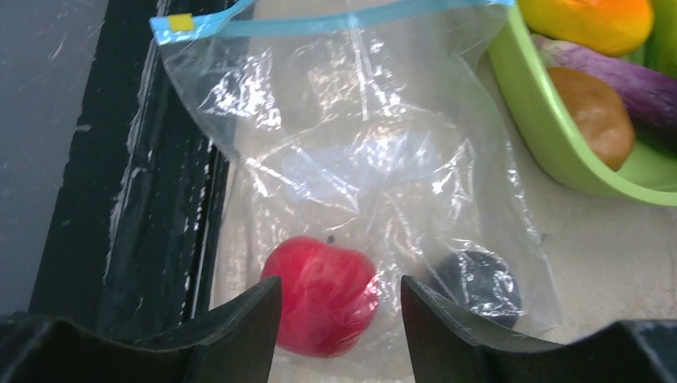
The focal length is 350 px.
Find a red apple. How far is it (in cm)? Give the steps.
Pixel: (325, 271)
Edge pixels: (301, 354), (332, 245)
Apparent size = sqrt((332 - 301)^2 + (354 - 245)^2) = 113 px
True size: about 6.4 cm
Depth = focal length * true size / apparent size = 350 * 6.4 / 113 = 19.8 cm
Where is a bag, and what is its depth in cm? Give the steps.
Pixel: (339, 101)
Edge pixels: (227, 203), (512, 160)
Apparent size = sqrt((512 - 227)^2 + (203 - 160)^2) = 288 px
True size: about 23.5 cm
Depth = focal length * true size / apparent size = 350 * 23.5 / 288 = 28.6 cm
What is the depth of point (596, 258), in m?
0.27
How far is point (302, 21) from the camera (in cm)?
28.6
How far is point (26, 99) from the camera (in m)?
0.28
